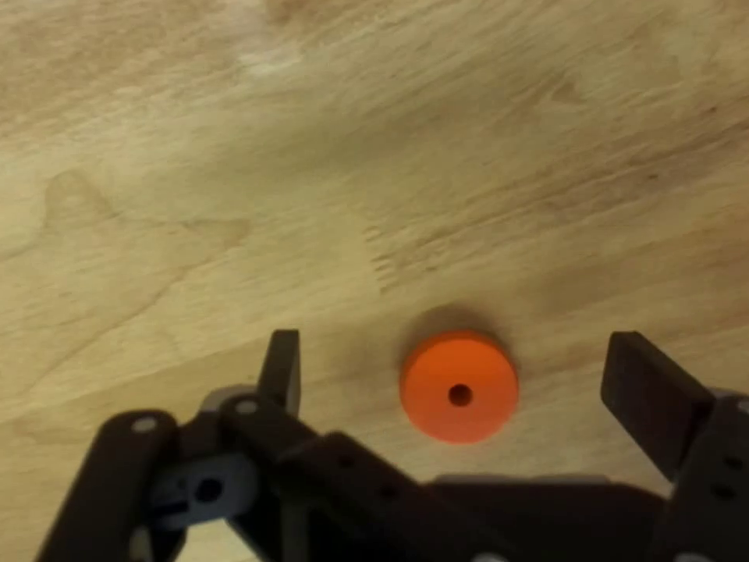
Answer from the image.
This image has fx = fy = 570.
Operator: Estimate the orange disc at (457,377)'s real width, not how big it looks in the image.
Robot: 36 millimetres
